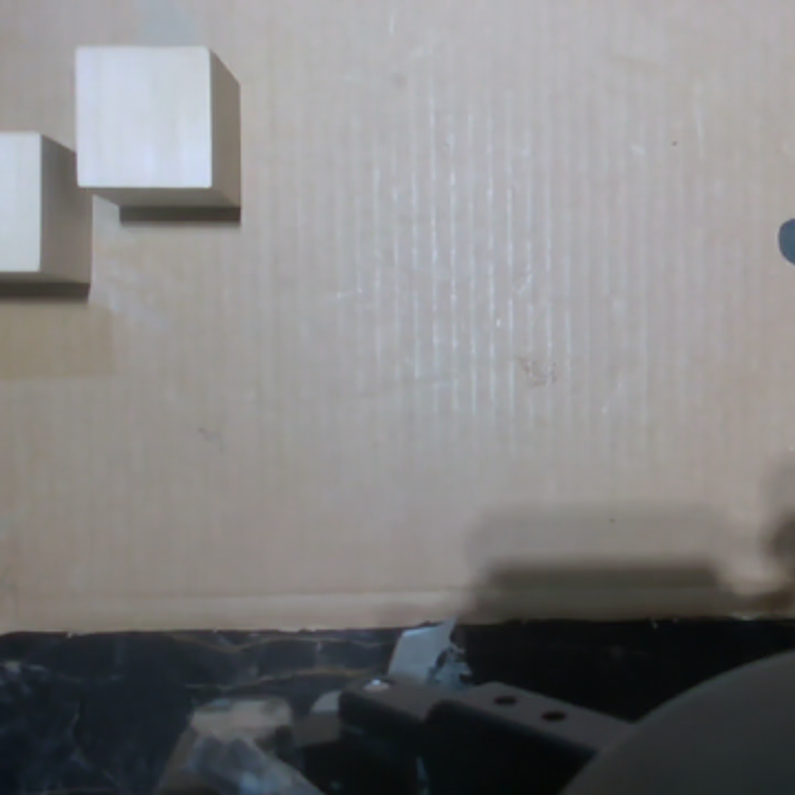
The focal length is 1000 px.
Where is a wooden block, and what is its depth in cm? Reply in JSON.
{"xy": [157, 91], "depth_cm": 36.0}
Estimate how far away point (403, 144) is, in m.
0.413
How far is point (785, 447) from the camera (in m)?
0.418
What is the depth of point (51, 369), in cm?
41.5
